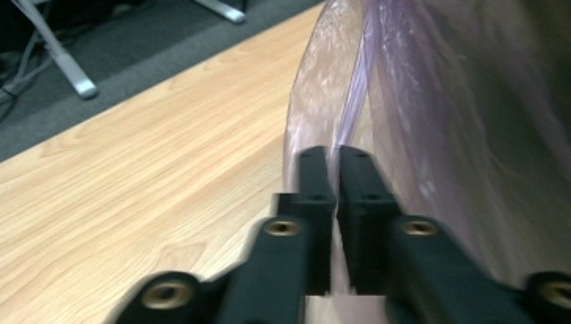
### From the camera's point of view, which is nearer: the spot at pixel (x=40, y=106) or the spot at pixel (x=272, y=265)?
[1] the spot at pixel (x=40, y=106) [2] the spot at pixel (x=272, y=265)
2

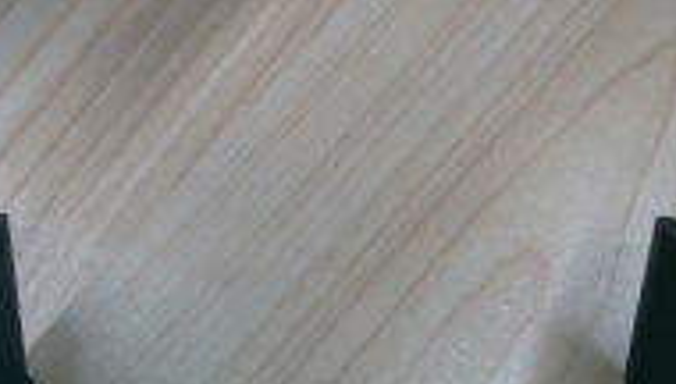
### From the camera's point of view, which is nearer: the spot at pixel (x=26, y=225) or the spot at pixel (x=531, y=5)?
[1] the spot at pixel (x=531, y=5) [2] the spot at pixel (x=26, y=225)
2

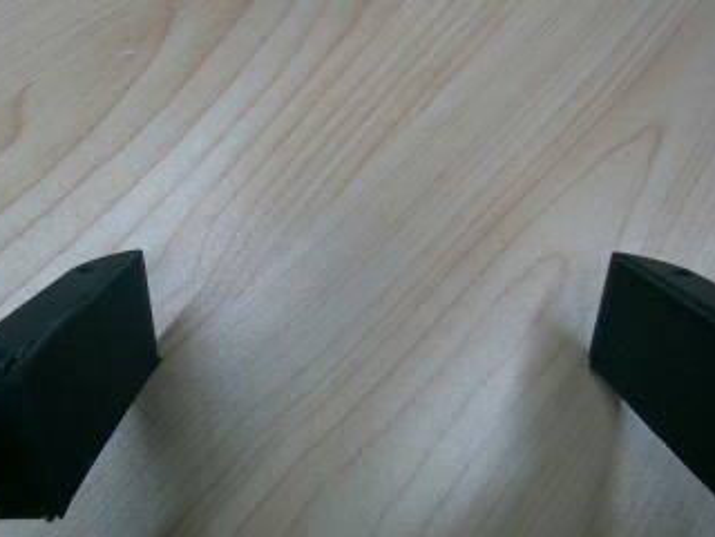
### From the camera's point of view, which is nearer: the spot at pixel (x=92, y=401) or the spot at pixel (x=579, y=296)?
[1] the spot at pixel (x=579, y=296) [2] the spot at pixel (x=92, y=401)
2

